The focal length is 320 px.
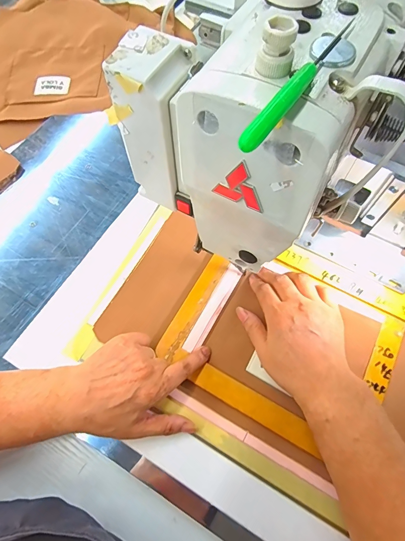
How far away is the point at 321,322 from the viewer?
32.0 centimetres

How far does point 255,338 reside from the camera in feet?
1.136

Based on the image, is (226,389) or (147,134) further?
(226,389)

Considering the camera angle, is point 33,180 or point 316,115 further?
point 33,180

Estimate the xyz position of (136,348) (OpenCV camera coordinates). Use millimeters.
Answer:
(-64, 75, 305)

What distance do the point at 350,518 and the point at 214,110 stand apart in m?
0.327

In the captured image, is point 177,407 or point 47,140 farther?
point 47,140

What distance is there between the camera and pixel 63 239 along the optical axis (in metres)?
0.427

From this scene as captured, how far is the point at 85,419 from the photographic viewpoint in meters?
0.286

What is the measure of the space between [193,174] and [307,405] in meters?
0.223

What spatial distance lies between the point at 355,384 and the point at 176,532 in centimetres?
22.6

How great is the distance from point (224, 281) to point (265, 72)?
257 millimetres

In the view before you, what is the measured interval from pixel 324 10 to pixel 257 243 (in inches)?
6.19

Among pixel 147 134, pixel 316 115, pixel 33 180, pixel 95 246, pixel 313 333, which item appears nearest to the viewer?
pixel 316 115

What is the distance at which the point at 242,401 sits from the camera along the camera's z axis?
336mm

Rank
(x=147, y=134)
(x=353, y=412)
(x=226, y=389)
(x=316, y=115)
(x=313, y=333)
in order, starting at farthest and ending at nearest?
1. (x=226, y=389)
2. (x=313, y=333)
3. (x=353, y=412)
4. (x=147, y=134)
5. (x=316, y=115)

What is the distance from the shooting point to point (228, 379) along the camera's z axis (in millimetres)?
348

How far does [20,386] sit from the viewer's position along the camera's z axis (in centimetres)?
28.5

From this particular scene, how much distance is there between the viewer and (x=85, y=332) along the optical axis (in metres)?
0.370

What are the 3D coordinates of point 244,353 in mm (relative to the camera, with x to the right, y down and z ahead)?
(48, 95, 362)

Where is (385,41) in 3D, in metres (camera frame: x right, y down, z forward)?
(0.110, -0.137, 0.190)

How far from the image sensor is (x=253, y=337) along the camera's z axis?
0.347 m

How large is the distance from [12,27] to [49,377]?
70.2cm
